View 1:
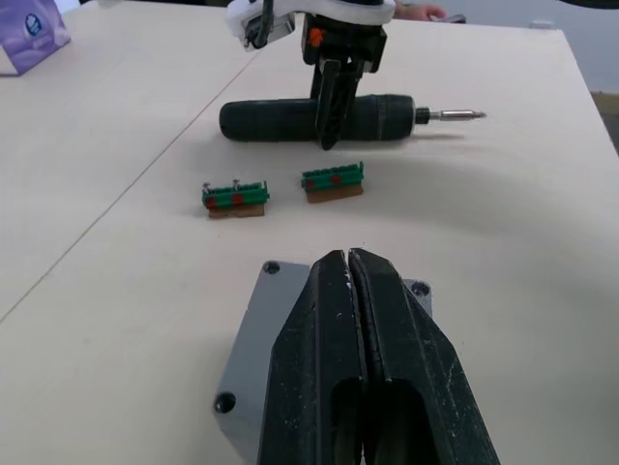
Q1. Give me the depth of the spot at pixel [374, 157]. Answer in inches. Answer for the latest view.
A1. The spot at pixel [374, 157] lies at roughly 12.9 inches from the camera.

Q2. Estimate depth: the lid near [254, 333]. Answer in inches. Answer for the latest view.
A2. The z-distance from the camera to the lid near [254, 333] is 5.8 inches.

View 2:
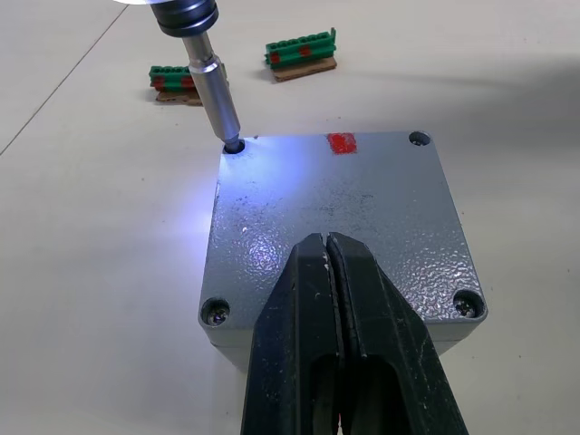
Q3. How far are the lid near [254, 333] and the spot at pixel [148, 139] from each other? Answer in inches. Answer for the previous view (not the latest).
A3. As the crow flies, the lid near [254, 333] to the spot at pixel [148, 139] is 10.9 inches.

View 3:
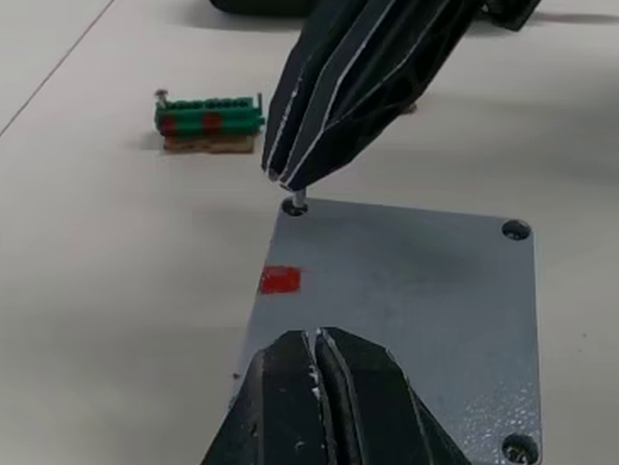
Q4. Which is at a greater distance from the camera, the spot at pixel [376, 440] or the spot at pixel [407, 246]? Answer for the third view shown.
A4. Ranking the spot at pixel [376, 440] and the spot at pixel [407, 246] by depth, the farther comes out as the spot at pixel [407, 246].

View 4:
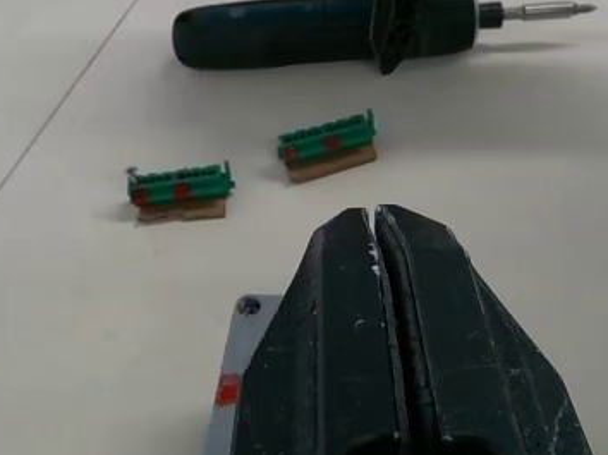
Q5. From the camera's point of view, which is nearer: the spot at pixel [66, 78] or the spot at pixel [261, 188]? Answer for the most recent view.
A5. Looking at the spot at pixel [66, 78] and the spot at pixel [261, 188], the camera sits closer to the spot at pixel [261, 188].

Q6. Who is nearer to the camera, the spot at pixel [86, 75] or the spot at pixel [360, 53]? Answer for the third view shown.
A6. Of the spot at pixel [86, 75] and the spot at pixel [360, 53], the camera is closer to the spot at pixel [360, 53].

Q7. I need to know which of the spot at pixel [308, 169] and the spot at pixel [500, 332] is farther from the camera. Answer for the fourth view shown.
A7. Ranking the spot at pixel [308, 169] and the spot at pixel [500, 332] by depth, the farther comes out as the spot at pixel [308, 169].

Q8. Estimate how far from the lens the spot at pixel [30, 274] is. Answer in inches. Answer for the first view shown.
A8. The z-distance from the camera to the spot at pixel [30, 274] is 9.8 inches.

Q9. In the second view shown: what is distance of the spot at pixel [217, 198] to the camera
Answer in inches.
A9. The depth at the spot at pixel [217, 198] is 4.5 inches.

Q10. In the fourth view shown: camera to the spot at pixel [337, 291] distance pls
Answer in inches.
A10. The depth at the spot at pixel [337, 291] is 2.8 inches.

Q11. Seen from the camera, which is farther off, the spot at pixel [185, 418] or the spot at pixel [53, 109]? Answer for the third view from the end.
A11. Of the pair the spot at pixel [185, 418] and the spot at pixel [53, 109], the one farther out is the spot at pixel [53, 109].

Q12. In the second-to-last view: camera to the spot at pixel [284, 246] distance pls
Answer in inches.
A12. The depth at the spot at pixel [284, 246] is 6.6 inches.

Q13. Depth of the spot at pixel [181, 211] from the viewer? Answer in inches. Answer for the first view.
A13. Along the camera's viewing axis, the spot at pixel [181, 211] is 11.3 inches out.

